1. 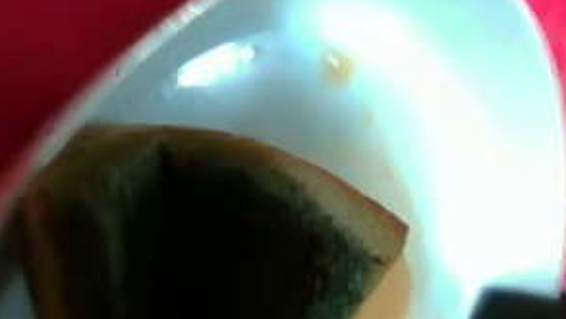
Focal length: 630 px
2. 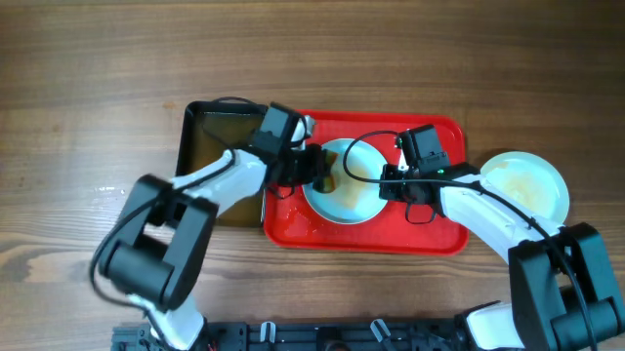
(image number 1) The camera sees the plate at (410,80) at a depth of 147 millimeters.
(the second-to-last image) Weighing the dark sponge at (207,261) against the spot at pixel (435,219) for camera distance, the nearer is the dark sponge at (207,261).
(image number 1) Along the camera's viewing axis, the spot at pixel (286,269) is 76 millimeters out.
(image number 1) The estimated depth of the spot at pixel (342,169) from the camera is 139 millimeters.
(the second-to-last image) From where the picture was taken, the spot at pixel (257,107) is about 116 millimeters away.
